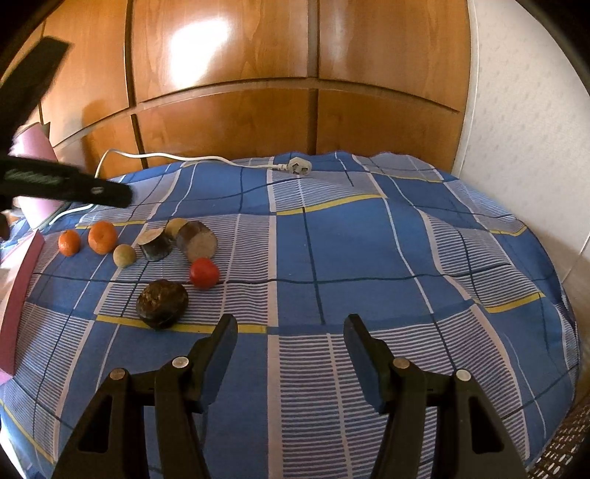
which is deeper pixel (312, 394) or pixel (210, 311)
Pixel (210, 311).
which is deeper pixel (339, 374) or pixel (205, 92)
Pixel (205, 92).
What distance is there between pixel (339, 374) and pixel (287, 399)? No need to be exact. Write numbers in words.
Four centimetres.
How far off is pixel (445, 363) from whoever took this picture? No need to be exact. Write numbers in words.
Thirteen centimetres.
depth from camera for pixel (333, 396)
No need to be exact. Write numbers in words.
Twelve centimetres.
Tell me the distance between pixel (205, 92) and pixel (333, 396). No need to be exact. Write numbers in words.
Fifty-one centimetres.
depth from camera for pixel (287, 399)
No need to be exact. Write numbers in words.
Twelve centimetres.
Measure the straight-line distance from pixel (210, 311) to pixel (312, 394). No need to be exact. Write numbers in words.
Ten centimetres.
